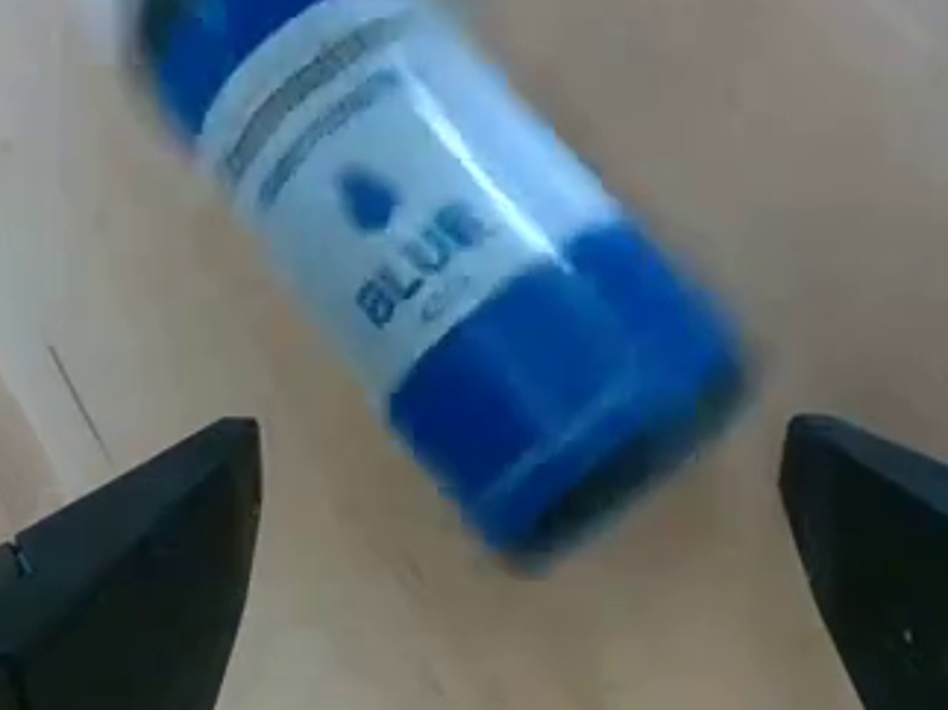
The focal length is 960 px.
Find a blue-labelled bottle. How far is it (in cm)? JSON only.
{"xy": [515, 321], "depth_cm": 8.8}
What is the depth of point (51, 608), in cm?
6.3
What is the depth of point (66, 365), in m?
0.151
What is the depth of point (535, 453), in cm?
8.7
